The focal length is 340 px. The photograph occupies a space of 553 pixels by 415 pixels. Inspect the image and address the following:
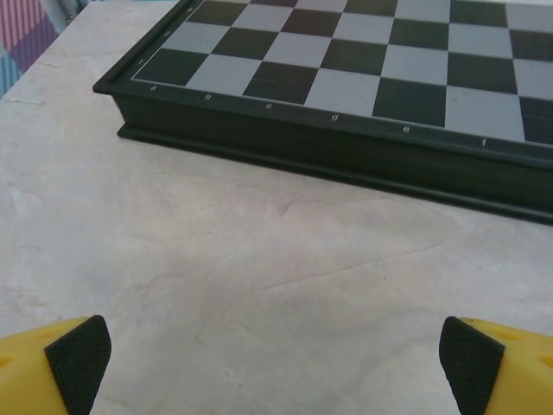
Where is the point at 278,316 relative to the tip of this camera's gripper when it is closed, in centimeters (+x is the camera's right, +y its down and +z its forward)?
(0.3, 1.9, 7.7)

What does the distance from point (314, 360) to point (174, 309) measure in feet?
0.246

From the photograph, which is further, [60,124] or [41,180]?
[60,124]

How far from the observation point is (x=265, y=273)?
0.184 m

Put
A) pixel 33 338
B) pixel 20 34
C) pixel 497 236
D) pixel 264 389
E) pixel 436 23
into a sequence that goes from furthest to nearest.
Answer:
pixel 20 34, pixel 436 23, pixel 497 236, pixel 264 389, pixel 33 338

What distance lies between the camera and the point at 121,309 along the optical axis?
17.6cm

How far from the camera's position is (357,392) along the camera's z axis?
5.85 inches

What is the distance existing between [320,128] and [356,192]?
48 millimetres

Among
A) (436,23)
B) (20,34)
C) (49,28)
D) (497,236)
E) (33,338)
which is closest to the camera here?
(33,338)

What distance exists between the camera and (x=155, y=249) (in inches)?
7.75

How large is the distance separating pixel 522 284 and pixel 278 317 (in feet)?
0.415

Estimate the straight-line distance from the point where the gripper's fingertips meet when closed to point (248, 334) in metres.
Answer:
0.079

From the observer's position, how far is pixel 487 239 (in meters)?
0.189

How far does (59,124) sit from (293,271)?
0.734 feet

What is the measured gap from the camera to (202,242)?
19.8cm

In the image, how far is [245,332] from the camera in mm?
166

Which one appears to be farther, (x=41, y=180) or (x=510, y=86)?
(x=41, y=180)

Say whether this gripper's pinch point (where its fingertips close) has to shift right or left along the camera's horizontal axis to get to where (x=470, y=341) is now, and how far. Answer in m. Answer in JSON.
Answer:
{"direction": "right", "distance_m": 0.046}

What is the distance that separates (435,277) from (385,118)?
0.091m

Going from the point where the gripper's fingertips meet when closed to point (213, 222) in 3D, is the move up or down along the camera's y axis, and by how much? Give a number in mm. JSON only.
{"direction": "up", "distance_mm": 27}

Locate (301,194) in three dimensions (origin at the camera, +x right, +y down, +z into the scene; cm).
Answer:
(1.9, -0.9, 21.5)

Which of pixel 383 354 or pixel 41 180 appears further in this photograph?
pixel 41 180

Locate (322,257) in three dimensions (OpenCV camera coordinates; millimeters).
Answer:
(28, 27, 188)

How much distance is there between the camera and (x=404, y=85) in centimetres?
20.8

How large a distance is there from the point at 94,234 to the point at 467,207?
0.225m

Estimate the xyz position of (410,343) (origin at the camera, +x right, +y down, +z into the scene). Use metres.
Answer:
(0.066, 0.064, 0.159)

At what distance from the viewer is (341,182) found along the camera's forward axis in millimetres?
217
